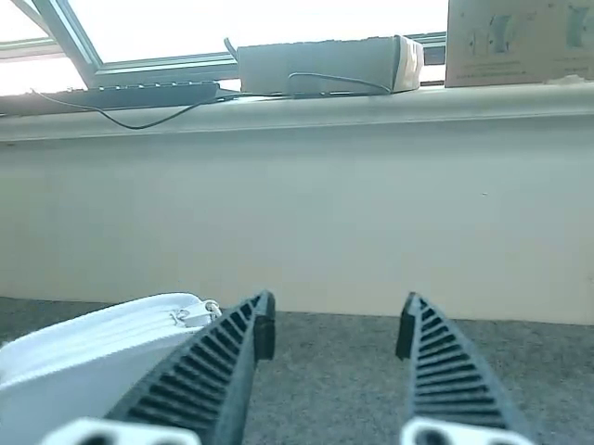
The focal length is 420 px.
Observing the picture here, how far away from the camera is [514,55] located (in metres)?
0.370

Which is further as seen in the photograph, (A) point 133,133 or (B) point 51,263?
(B) point 51,263

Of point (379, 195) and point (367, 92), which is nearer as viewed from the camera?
point (367, 92)

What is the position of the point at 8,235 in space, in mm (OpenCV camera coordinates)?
(-420, 18, 588)

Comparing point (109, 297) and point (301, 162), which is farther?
point (109, 297)

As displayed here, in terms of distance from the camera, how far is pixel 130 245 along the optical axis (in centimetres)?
56.0

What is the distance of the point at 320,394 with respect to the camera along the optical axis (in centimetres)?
40.6

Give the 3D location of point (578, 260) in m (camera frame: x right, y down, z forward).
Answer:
(0.304, 0.043, 0.471)

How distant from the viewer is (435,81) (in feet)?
1.366

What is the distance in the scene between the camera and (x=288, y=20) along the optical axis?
0.744 m

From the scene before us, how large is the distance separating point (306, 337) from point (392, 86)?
11.67 inches

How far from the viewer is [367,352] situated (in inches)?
18.31

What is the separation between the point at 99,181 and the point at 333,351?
14.07 inches

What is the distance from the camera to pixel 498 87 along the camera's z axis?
1.256 feet

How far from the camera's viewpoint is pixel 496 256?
48.7cm

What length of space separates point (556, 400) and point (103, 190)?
1.799 feet

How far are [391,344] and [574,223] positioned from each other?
24.0 centimetres

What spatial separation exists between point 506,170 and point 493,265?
115 millimetres

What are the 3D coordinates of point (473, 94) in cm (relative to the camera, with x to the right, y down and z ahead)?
(15.3, -11.9, 38.9)

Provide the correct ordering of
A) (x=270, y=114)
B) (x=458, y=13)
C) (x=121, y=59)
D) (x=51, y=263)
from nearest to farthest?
(x=458, y=13), (x=270, y=114), (x=51, y=263), (x=121, y=59)

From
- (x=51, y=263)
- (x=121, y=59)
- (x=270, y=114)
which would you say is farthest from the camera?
(x=121, y=59)

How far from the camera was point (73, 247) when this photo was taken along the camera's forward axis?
577mm

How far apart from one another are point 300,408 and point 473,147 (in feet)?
1.040
